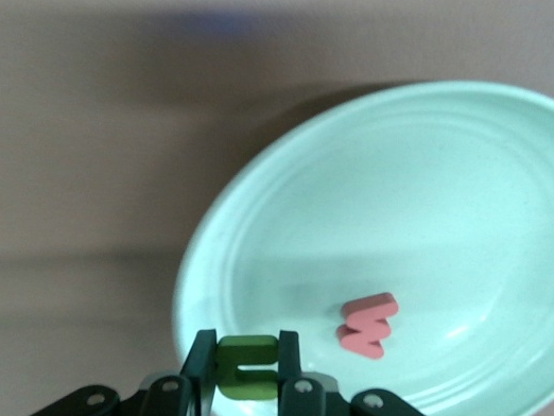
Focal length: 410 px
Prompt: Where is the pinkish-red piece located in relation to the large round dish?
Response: In the dish

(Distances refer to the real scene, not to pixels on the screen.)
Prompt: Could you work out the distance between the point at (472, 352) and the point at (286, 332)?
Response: About 114 millimetres

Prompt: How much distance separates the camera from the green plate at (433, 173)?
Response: About 166 millimetres

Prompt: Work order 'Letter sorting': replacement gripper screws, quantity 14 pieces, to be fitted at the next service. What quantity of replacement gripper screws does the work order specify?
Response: 14 pieces

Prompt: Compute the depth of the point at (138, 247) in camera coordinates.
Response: About 177 millimetres

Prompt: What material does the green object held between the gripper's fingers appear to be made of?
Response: Possibly plastic or foam

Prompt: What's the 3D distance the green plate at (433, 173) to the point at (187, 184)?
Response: About 100 millimetres

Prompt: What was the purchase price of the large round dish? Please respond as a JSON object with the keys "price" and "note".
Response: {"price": null, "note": "The price cannot be determined from the photo."}

